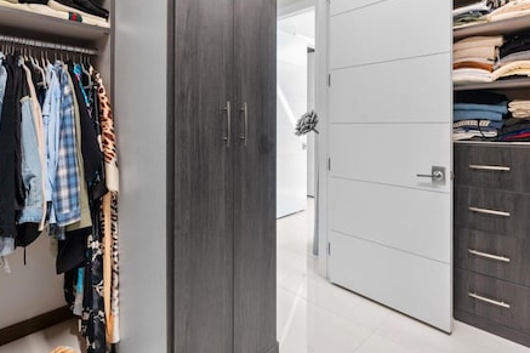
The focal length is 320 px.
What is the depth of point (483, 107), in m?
2.027
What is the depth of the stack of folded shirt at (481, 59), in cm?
204.5
